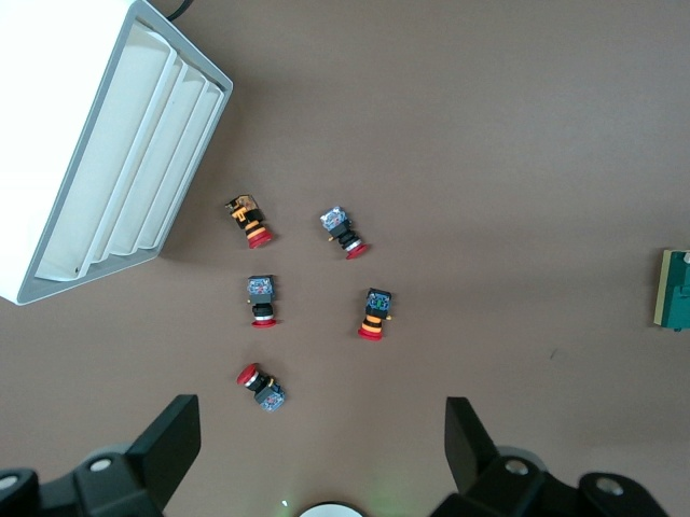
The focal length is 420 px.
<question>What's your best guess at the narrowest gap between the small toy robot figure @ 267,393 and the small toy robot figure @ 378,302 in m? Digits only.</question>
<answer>0.156</answer>
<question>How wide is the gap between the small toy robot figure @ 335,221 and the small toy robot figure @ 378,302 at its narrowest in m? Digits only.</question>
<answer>0.054</answer>
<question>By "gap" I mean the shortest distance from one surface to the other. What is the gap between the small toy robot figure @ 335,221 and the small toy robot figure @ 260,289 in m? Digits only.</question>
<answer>0.110</answer>
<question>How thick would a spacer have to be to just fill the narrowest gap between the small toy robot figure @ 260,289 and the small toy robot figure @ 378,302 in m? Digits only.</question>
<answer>0.129</answer>
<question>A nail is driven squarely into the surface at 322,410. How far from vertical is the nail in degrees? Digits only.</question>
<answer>0</answer>
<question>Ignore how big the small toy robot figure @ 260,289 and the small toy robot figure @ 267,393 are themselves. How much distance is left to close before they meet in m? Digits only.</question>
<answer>0.067</answer>
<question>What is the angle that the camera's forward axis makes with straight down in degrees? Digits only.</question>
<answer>10</answer>
